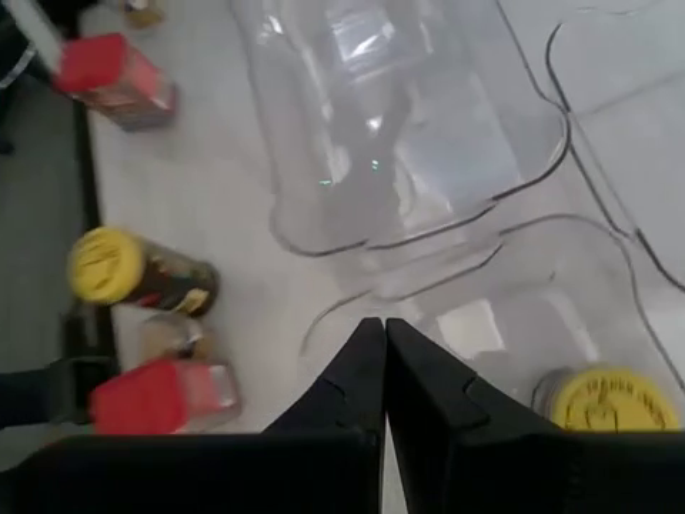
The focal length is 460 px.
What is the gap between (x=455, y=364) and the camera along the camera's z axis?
0.258 feet

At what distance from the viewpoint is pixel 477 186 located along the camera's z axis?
0.35 meters

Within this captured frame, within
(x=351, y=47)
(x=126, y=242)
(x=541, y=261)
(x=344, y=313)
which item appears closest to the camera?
(x=126, y=242)

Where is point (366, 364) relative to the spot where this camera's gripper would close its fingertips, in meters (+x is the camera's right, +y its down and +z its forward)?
(-0.007, 0.000, -0.031)

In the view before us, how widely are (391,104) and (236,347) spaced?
239 millimetres

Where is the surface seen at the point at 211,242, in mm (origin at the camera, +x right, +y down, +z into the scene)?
(-115, -13, 408)

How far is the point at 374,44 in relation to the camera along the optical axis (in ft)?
1.33

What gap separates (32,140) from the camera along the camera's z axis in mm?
1733

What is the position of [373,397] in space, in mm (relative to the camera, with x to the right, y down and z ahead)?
(4, 20, 67)

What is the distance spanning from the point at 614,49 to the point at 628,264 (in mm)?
165

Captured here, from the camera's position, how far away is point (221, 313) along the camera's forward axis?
0.39m

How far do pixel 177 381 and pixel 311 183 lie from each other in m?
0.19

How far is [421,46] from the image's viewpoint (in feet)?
1.29

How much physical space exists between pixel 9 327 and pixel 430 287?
1714mm

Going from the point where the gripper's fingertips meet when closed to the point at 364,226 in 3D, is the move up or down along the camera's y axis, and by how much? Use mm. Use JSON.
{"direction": "up", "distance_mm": 43}

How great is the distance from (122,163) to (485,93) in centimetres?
34.9

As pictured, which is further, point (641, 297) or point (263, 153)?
point (263, 153)

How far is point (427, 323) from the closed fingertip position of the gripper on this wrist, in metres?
0.24

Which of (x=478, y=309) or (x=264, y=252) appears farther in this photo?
(x=264, y=252)

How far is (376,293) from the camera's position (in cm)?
35.5

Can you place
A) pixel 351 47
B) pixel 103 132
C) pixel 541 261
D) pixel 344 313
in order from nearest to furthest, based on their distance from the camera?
pixel 541 261
pixel 344 313
pixel 351 47
pixel 103 132

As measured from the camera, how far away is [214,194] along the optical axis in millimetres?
419

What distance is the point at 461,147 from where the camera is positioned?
0.36 meters

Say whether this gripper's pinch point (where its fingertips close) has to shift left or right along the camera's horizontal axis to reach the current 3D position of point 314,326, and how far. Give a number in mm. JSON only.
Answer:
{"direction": "left", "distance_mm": 32}

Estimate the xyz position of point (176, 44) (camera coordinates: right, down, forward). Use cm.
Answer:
(-17.2, -21.9, 47.6)

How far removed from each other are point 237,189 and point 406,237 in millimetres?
160
